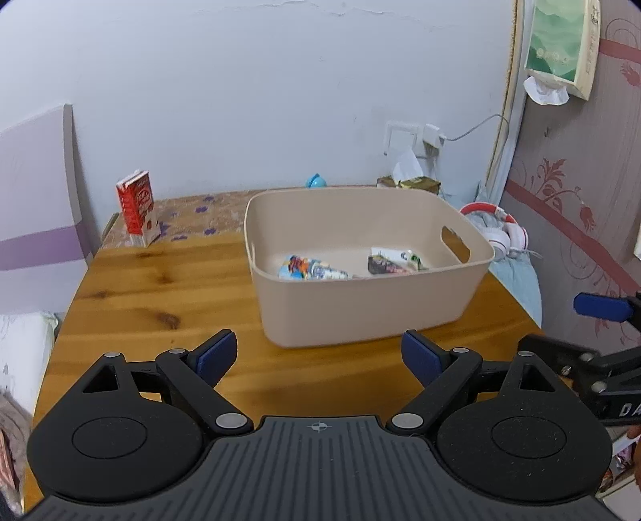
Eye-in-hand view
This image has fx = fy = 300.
(1) Length of the straight line joining pixel [429, 16] and the colourful snack packet at [309, 269]? (in mm)
Don't guess: give 'none' if it isn't shown.
Solution: 687
(2) From the camera's point of view, how much farther is the wooden table at [152, 297] than pixel [240, 478]? (in mm)
Don't guess: give 'none' if it isn't shown.
Solution: 346
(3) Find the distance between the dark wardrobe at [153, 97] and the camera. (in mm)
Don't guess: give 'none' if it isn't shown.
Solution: none
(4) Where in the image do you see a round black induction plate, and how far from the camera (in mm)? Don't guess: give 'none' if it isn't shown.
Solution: none
(5) Estimate the camera's range to pixel [427, 33]. (in mm)
Solution: 542
(6) Less than 200 millimeters between the lens and the beige plastic bin at [361, 313]? Return a boolean. Don't guess: give 'none' if it isn't shown.
Solution: False
